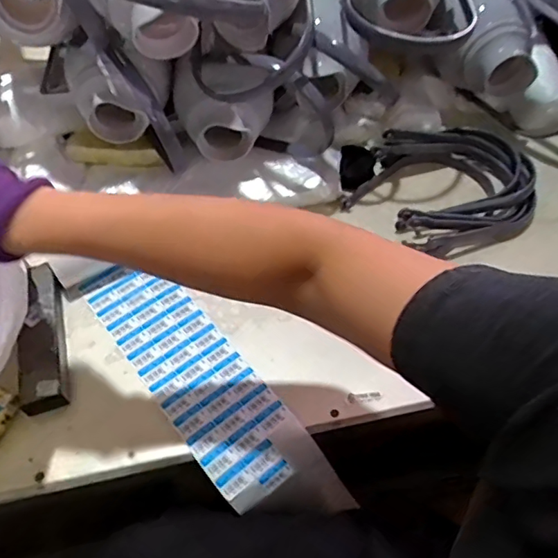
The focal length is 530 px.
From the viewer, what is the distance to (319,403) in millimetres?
597

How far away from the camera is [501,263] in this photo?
757 millimetres

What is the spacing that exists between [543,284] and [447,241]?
0.418 meters

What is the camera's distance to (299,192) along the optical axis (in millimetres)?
757

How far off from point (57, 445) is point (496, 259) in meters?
0.604

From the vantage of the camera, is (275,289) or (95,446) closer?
(275,289)

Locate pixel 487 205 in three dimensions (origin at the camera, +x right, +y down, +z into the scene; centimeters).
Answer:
(27.8, -9.8, 70.9)

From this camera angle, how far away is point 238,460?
0.563 metres

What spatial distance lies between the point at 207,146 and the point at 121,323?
27.2cm

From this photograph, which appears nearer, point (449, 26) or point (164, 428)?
point (164, 428)

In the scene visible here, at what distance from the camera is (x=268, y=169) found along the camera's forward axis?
2.530 ft

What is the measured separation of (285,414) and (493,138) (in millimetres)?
512

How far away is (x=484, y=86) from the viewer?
0.795m

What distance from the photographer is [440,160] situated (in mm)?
798

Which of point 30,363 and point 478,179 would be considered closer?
point 30,363

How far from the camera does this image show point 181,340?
0.652m

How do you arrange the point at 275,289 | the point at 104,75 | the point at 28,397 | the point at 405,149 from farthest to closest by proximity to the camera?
the point at 405,149 → the point at 104,75 → the point at 28,397 → the point at 275,289

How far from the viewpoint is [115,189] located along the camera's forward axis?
2.443ft

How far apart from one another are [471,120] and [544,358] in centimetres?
73.1

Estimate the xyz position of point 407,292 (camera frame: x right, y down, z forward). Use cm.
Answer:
(8.6, 0.9, 35.6)

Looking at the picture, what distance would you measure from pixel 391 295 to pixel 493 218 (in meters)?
0.408

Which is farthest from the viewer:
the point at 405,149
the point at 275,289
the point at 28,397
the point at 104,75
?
the point at 405,149

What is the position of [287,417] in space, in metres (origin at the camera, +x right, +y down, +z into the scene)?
(0.010, 0.152, 0.586)
